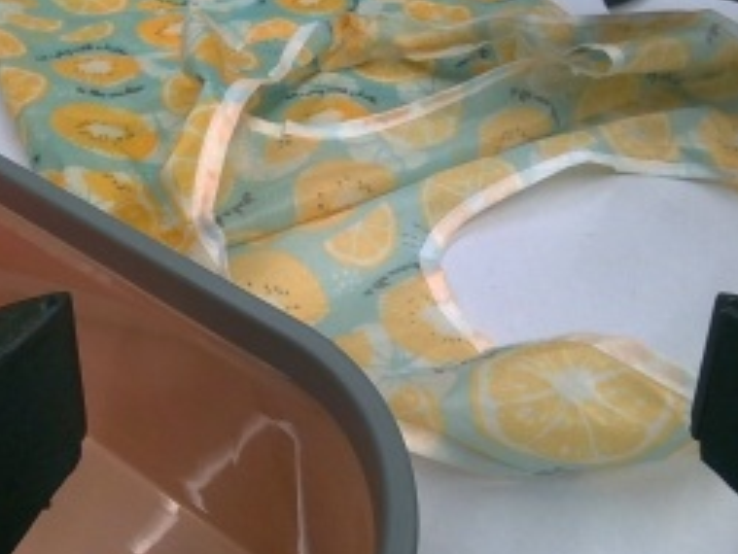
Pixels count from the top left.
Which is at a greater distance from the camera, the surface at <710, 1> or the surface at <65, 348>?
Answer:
the surface at <710, 1>
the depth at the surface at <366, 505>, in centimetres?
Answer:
10.3 cm
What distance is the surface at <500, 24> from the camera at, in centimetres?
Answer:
37.2 cm
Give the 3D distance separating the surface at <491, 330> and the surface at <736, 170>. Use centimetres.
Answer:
17.5 cm
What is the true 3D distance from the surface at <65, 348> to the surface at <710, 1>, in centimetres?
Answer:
53.8 cm
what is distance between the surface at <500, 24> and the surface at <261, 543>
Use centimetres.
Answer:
31.8 cm
